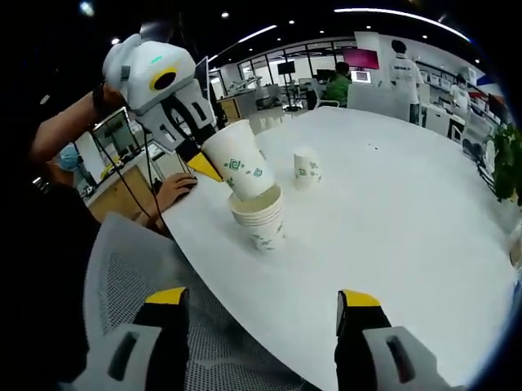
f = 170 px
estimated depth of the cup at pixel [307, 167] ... 33.4 cm
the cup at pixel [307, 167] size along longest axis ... 9.2 cm
